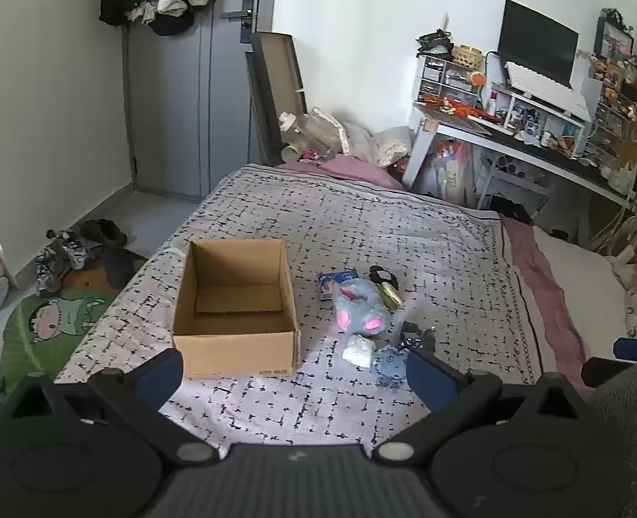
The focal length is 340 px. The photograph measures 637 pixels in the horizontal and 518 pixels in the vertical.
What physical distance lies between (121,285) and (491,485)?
1354 millimetres

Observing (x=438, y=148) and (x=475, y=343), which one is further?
(x=438, y=148)

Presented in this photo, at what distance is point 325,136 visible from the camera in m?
1.14

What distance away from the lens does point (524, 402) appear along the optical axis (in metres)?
0.07

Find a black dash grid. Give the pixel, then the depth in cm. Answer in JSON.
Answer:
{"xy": [346, 238], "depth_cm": 75.0}

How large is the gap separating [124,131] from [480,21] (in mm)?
1784

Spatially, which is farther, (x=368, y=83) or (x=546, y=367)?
(x=368, y=83)

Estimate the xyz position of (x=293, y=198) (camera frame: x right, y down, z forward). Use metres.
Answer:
(-0.063, -0.155, 0.863)

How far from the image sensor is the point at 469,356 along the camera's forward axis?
20.20 inches

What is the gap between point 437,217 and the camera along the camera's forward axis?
867 millimetres

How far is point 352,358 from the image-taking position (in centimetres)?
47.1

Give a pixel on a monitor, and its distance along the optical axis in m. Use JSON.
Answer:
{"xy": [535, 44], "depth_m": 0.956}

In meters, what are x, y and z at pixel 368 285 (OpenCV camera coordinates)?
(0.078, 0.041, 0.529)

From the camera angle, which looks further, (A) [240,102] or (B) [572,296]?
(A) [240,102]

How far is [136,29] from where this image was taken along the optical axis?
1.24m

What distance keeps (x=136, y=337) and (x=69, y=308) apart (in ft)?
2.81

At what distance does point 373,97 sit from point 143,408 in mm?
1436

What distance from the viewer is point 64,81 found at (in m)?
1.02

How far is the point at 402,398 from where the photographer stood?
43.7 cm
